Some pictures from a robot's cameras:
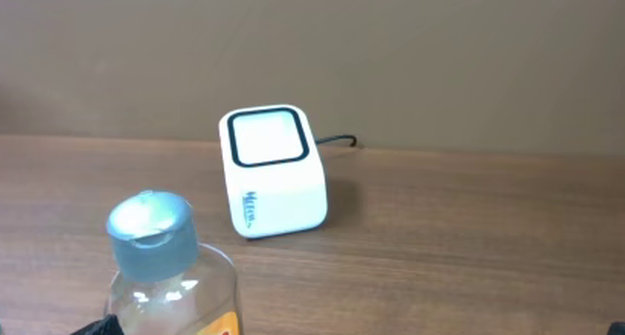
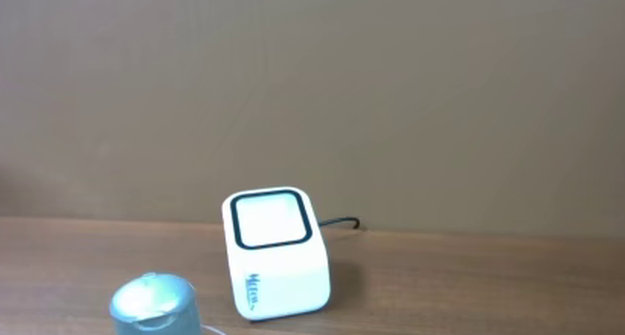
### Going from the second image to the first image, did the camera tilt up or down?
Down

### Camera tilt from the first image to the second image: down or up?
Up

